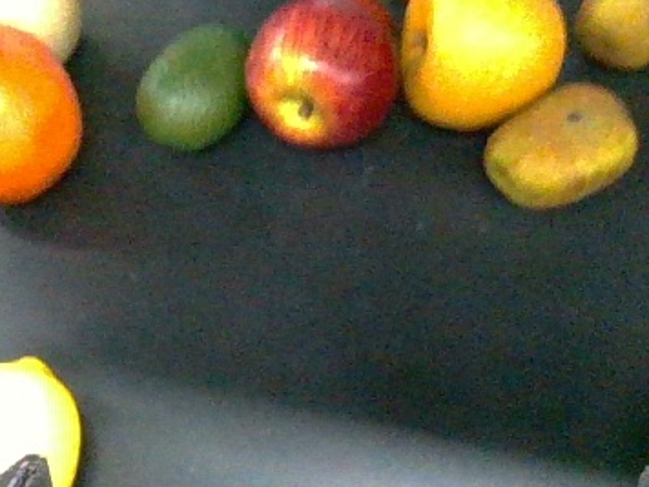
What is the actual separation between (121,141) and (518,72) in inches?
8.99

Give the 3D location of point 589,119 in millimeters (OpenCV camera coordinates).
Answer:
(126, -58, 360)

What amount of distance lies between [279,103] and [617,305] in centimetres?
19.4

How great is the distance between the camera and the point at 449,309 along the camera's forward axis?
0.358 m

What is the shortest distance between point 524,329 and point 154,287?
0.621 ft

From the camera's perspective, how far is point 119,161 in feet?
1.414

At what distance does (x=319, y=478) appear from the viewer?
0.319 meters

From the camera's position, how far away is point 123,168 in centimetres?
42.7

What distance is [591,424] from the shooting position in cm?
32.0

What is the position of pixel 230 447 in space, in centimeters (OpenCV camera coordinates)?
(-4.4, 9.6, 33.0)

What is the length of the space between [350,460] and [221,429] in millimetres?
63

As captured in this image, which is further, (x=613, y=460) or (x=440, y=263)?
(x=440, y=263)

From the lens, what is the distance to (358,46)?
1.225 ft

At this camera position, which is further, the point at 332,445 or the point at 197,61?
the point at 197,61

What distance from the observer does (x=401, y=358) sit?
1.136ft

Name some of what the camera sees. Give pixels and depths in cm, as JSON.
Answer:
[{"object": "table", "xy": [299, 312], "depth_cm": 36.5}]

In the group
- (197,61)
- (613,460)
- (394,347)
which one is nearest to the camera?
(613,460)

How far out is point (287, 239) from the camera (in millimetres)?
389
